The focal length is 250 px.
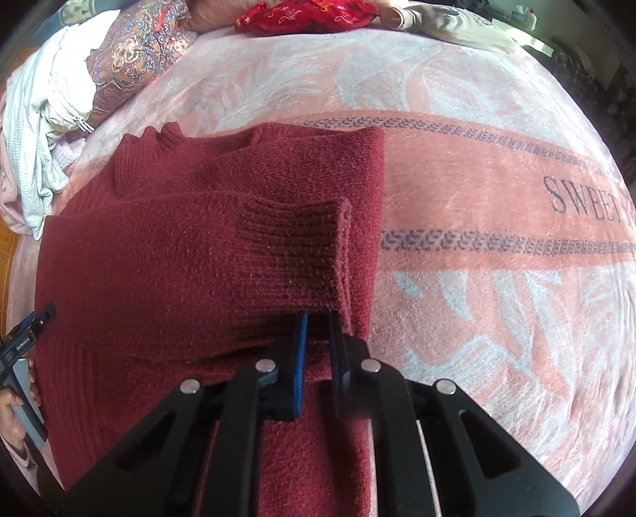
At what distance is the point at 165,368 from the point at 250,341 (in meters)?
0.07

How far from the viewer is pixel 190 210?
0.460 ft

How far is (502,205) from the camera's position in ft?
0.48

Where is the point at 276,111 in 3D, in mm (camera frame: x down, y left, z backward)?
(-149, 42, -207)

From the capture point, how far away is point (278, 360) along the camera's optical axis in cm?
7.9

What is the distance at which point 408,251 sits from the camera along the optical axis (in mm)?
143

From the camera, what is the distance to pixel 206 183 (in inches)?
6.26

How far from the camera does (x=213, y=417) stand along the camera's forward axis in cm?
6.1

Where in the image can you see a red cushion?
(306, 15)

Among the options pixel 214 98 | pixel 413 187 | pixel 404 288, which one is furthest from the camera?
pixel 214 98

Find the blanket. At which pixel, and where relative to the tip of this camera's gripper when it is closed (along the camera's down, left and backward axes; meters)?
(496, 198), offset (-0.085, -0.136, -0.019)

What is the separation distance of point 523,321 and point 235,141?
0.844 feet

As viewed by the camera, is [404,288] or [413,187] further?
[413,187]

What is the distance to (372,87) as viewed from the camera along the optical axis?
0.20m

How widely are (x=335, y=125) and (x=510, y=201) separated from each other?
0.16 m

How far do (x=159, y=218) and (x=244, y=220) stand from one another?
7.2 cm

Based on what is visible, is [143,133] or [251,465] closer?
[251,465]

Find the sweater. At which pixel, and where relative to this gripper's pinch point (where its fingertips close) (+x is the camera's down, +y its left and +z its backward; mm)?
(179,259), offset (-38, 86, -1)

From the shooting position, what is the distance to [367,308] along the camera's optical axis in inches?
4.73

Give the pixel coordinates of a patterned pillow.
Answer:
[134,52]

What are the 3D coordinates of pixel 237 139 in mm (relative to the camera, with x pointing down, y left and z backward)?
(-101, 68, -177)
